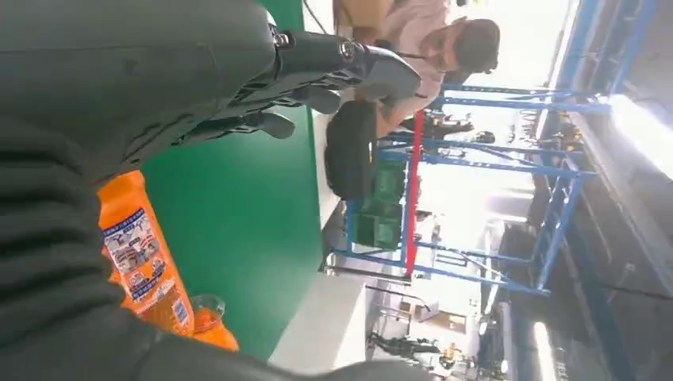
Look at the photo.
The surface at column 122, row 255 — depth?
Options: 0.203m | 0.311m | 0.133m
0.311m
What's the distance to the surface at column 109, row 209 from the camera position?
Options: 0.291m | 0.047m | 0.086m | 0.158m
0.291m
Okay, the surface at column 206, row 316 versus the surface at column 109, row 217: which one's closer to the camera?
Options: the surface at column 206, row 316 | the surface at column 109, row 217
the surface at column 109, row 217
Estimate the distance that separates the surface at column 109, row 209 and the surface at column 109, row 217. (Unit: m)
0.008m
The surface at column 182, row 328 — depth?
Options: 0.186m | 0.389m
0.389m
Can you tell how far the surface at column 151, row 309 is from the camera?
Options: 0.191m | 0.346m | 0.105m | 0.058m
0.346m
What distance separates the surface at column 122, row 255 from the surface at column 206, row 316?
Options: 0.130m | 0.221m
0.221m
